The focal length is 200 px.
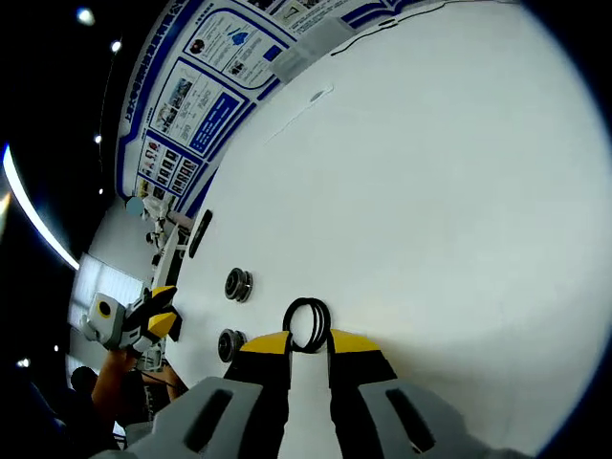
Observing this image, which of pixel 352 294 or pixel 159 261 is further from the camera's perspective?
pixel 159 261

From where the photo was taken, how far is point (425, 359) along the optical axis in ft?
0.276

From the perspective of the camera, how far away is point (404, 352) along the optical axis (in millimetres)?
95

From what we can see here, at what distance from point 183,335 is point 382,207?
504 mm

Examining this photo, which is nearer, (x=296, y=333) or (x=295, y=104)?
(x=296, y=333)

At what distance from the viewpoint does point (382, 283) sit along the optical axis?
0.409 feet

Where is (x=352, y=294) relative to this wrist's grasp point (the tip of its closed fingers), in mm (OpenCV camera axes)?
(26, -21, 12)

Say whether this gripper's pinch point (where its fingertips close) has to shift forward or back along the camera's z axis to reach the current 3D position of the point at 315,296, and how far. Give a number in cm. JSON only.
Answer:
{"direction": "forward", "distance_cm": 3.5}

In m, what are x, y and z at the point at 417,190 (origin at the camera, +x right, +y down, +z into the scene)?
(0.079, -0.034, 0.131)

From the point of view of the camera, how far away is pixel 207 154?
7.825 feet

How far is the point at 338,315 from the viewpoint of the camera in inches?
5.43

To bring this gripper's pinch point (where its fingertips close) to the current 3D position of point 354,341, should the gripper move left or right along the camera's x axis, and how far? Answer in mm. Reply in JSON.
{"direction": "right", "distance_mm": 19}

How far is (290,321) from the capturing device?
0.167 m

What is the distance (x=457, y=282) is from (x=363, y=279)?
0.214 feet

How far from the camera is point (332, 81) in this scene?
364mm

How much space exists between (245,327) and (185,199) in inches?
145.73

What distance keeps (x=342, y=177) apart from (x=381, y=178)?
0.047 m

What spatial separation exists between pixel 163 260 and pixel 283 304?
79.14 inches

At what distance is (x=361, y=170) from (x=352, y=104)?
0.494 feet

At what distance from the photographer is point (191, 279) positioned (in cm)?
46.9

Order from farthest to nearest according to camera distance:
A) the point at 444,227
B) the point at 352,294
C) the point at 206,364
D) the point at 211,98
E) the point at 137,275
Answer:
1. the point at 137,275
2. the point at 211,98
3. the point at 206,364
4. the point at 352,294
5. the point at 444,227

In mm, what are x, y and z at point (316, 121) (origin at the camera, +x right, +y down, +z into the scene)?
(11, -199, 311)

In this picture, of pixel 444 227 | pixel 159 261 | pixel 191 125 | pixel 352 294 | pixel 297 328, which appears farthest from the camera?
pixel 159 261

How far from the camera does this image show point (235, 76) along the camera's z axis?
1.523m

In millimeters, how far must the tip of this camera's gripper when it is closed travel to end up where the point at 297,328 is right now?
40

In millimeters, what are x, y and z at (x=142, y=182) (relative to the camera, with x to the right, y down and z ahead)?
(-3030, -987, 2624)

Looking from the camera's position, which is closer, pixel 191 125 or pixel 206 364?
pixel 206 364
